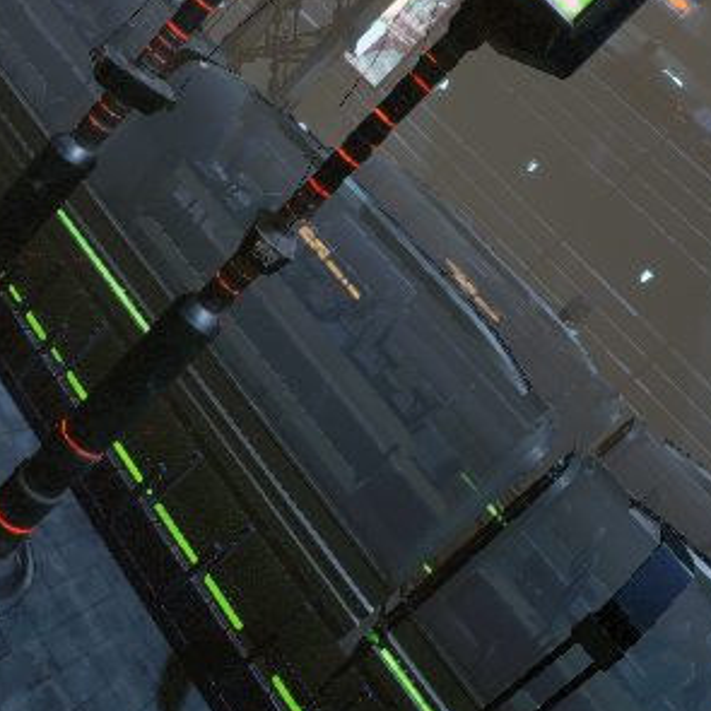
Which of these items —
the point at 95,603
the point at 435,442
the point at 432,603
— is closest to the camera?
the point at 95,603

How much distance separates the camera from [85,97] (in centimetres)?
1512

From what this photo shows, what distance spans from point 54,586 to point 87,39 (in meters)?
8.58

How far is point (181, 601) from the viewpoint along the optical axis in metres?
10.3

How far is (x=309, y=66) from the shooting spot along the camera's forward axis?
870 inches

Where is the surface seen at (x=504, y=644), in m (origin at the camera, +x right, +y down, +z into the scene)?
(2.32, 4.27, 13.04)

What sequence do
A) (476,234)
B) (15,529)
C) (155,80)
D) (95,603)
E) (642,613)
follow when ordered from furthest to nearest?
(476,234)
(95,603)
(15,529)
(155,80)
(642,613)

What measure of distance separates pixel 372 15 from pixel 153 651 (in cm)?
1840

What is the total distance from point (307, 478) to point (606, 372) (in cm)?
2436

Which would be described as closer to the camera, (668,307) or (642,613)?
(642,613)

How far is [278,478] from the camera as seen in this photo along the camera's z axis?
11.3 m

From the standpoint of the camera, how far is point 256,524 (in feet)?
37.8

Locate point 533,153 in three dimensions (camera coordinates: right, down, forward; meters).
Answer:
(7.93, -9.08, 33.02)

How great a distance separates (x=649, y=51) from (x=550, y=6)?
106ft

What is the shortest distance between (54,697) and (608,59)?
31469mm

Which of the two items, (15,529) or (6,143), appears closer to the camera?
(15,529)

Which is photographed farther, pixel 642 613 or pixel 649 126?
pixel 649 126

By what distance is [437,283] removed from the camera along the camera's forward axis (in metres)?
11.3

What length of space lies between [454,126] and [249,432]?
26.2 metres

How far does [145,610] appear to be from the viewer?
34.3 ft

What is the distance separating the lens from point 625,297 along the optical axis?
32.5 metres

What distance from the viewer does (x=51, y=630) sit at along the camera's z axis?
9.26 meters

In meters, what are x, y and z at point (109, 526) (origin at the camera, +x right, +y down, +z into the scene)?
(-3.16, 2.07, 10.62)
